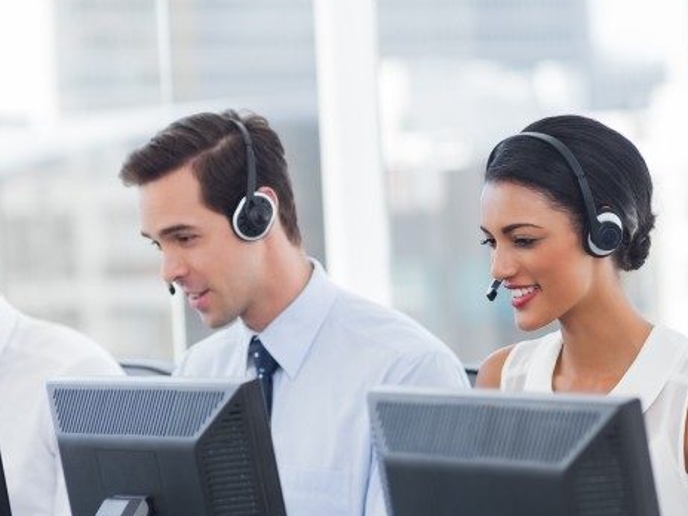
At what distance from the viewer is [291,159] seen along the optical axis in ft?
29.9

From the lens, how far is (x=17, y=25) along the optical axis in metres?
9.81

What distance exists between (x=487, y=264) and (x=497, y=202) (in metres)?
4.01

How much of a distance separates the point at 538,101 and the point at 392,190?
0.54m

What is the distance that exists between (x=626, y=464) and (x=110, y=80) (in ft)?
21.6

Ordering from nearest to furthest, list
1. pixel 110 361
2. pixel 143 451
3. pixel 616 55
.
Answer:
pixel 143 451 → pixel 110 361 → pixel 616 55

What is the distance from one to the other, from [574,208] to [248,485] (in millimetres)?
803

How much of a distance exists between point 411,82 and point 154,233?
328 centimetres

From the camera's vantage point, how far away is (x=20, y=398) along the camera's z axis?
21.2 feet

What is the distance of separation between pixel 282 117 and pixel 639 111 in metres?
1.57

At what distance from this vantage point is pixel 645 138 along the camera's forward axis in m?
7.80

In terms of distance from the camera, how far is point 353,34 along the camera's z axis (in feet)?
28.6

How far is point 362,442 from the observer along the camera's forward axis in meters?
5.34

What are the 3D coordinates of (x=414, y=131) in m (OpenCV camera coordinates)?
(0.18, -0.32, 8.76)

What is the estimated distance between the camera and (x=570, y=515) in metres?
3.28

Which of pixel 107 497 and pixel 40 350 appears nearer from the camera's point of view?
pixel 107 497

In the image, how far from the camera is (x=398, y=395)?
11.8 ft

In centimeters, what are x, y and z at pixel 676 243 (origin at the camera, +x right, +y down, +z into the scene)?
(73, -3, 760)

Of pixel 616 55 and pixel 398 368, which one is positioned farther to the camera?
pixel 616 55

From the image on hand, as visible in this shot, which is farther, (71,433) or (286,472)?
(286,472)

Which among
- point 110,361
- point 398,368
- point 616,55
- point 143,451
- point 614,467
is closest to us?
point 614,467

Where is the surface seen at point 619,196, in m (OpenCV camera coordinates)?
(0.37, -0.08, 4.66)

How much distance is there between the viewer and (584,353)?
478cm
